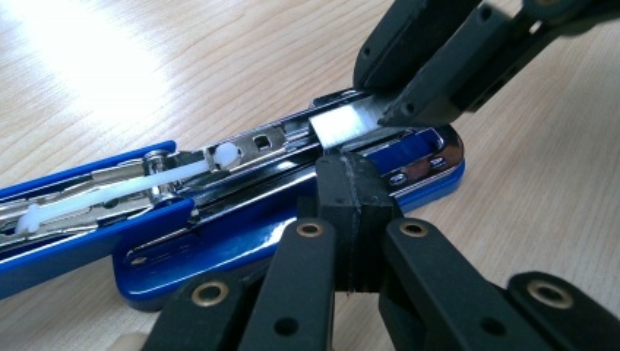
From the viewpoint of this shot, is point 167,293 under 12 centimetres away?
Yes
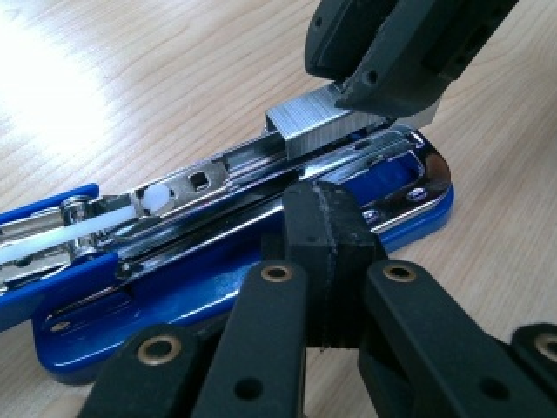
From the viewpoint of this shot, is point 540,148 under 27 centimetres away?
Yes
